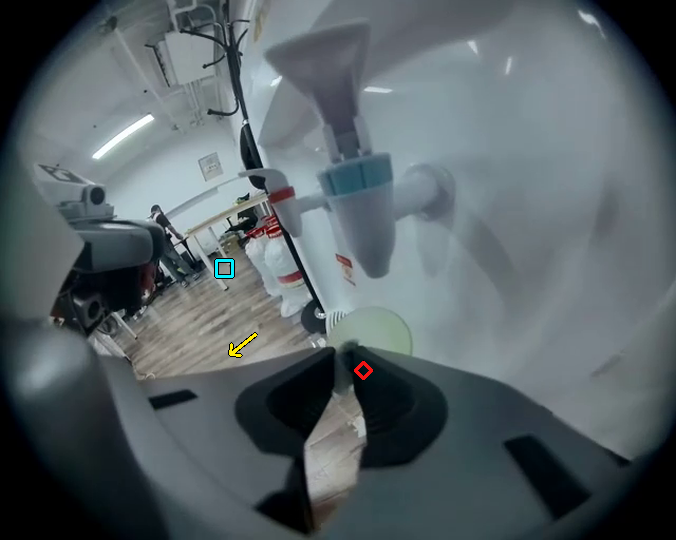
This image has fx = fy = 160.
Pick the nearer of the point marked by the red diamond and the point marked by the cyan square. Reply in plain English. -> For the point marked by the red diamond versus the point marked by the cyan square, closer to the camera is the point marked by the red diamond.
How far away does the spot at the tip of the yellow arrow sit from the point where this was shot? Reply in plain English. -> The distance between the lens and the spot at the tip of the yellow arrow is 36.6 inches.
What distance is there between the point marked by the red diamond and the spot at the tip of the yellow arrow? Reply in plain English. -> In the real scene, the point marked by the red diamond and the spot at the tip of the yellow arrow are separated by 51.4 inches, point to point.
